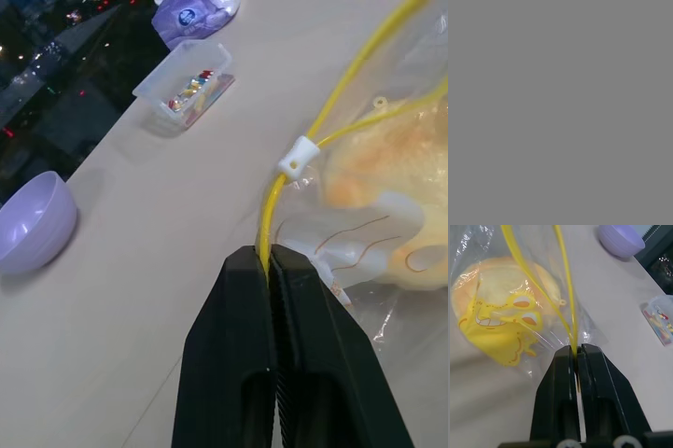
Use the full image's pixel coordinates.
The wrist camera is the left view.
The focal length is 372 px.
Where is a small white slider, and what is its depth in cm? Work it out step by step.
Location: (295, 159)
Opposite edges: (286, 172), (312, 141)
Size in pixels = sqrt((312 - 286)^2 + (172 - 141)^2) = 40 px
Real size: about 1.2 cm
Distance = focal length * real size / size in pixels = 372 * 1.2 / 40 = 11.2 cm
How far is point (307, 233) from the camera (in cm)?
13.9
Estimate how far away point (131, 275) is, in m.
0.318
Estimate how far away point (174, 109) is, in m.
0.449
